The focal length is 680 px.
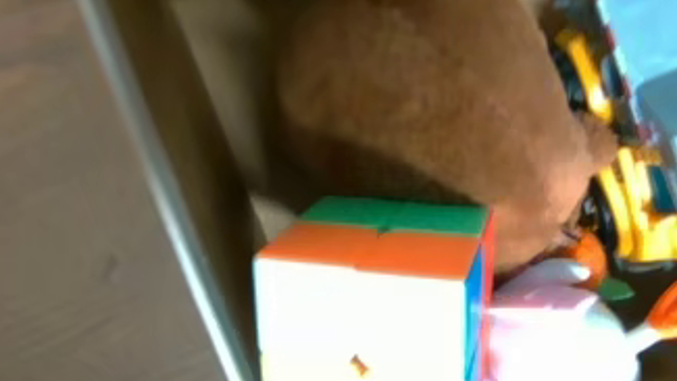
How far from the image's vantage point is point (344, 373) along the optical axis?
153mm

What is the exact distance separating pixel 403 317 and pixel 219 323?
4.6cm

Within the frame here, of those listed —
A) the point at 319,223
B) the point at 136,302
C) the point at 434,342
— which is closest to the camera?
the point at 434,342

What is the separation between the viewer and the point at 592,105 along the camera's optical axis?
215mm

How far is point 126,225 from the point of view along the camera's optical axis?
263mm

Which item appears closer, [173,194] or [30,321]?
[173,194]

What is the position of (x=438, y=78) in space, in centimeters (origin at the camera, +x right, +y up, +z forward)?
(2.6, 2.9, 17.5)

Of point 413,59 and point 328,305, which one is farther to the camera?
point 413,59

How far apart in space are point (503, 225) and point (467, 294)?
52 mm

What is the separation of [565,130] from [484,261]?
48mm

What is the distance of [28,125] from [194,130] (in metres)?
0.091

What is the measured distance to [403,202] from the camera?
18.4cm

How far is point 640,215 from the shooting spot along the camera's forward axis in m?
0.212

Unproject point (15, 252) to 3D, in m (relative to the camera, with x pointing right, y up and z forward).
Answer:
(-0.126, -0.024, 0.265)

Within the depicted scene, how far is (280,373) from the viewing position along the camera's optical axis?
157 millimetres

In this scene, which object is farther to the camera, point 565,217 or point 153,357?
point 153,357

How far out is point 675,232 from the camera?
207mm

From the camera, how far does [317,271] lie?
149mm

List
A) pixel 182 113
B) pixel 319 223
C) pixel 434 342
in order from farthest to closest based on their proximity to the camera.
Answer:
1. pixel 182 113
2. pixel 319 223
3. pixel 434 342

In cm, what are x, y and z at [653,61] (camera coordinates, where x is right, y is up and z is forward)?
(8.9, 3.6, 19.0)

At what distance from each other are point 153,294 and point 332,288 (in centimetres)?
13.9

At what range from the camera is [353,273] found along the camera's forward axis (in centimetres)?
14.6

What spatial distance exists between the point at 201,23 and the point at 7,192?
10.0 cm
